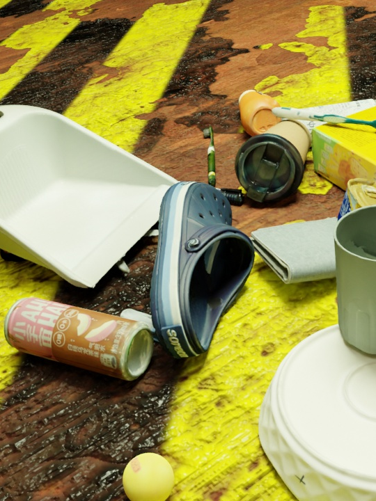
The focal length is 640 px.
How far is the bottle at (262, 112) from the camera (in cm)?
104.4
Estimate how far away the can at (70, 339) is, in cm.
63.8
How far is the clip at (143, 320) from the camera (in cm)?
67.2
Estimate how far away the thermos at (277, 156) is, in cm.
87.4
